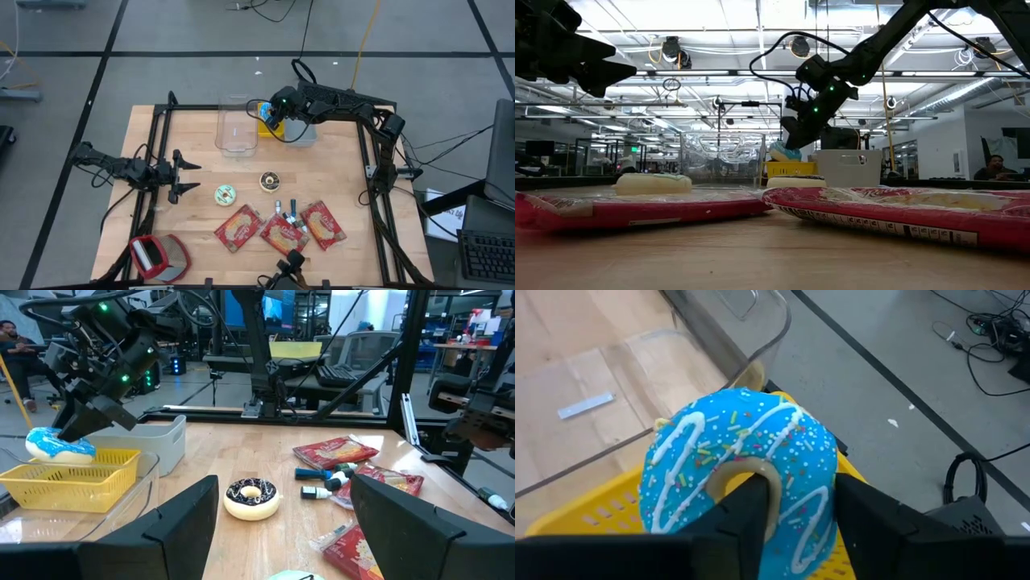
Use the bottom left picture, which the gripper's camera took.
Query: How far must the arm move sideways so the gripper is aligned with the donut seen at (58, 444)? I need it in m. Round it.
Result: 0.29 meters to the left
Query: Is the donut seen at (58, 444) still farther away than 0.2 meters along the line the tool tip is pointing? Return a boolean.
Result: true
